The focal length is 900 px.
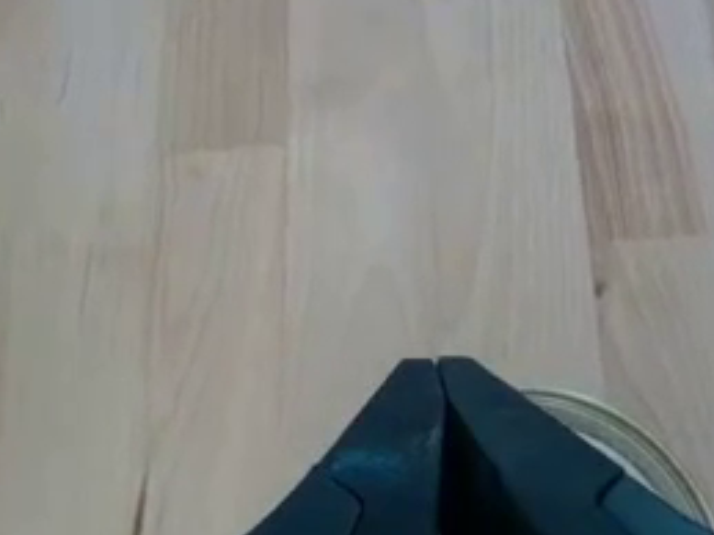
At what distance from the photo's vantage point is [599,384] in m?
0.26

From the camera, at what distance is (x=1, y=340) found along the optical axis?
0.29 metres

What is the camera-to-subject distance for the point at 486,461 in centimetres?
7.8

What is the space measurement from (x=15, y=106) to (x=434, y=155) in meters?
0.15

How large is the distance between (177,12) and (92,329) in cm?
12.1

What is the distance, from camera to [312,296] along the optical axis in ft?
0.91

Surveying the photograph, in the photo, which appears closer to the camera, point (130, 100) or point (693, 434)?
point (693, 434)

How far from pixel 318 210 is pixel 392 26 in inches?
2.86

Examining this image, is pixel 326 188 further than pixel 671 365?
Yes

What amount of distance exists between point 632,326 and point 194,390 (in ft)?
0.43

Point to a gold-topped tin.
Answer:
(646, 459)

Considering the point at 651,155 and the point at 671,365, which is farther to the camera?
the point at 651,155

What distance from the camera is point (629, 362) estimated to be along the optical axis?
258 mm

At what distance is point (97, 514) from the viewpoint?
263mm

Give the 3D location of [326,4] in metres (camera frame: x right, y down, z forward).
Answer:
(-0.011, -0.093, 0.315)

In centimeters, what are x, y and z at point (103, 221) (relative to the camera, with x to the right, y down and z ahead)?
(-8.5, -1.5, 29.6)

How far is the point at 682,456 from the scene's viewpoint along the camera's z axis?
0.25 meters

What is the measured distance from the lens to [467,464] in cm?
8.3
